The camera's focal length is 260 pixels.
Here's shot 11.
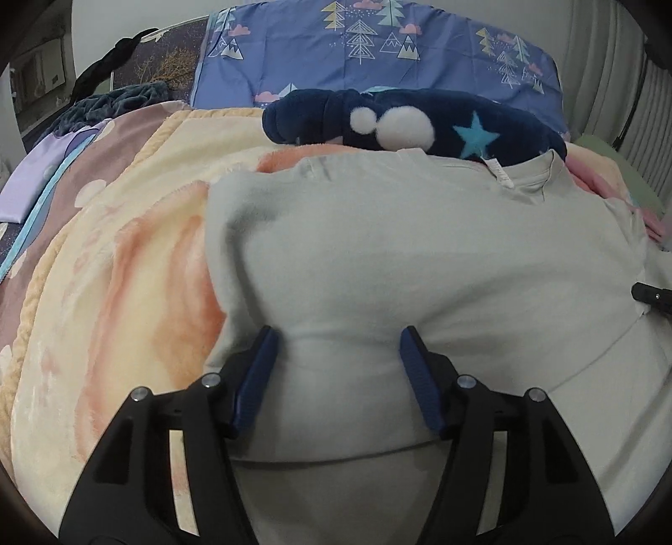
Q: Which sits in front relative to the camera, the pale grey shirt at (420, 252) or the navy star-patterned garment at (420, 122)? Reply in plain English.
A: The pale grey shirt is closer.
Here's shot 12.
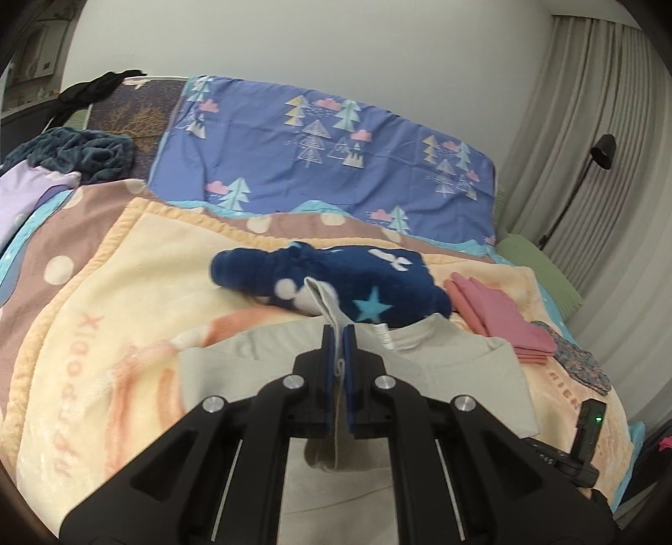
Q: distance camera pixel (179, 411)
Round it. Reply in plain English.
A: I'd say 19 cm.
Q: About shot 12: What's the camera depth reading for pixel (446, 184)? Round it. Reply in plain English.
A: I'd say 102 cm.
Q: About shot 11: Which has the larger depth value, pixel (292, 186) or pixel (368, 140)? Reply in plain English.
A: Farther: pixel (368, 140)
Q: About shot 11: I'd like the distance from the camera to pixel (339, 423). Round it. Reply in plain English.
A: Estimated at 9 cm.
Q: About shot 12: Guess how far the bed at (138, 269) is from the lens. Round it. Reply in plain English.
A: Estimated at 33 cm.
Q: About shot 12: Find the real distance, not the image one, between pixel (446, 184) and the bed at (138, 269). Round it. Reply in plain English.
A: ~113 cm
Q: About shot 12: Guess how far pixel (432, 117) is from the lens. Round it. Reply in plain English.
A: Somewhere near 106 cm.
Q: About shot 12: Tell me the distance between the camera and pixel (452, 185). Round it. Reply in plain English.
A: 103 cm.
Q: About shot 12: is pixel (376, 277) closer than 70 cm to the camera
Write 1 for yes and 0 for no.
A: 1
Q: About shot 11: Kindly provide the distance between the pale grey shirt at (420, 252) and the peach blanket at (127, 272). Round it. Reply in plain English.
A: Somewhere around 19 cm.
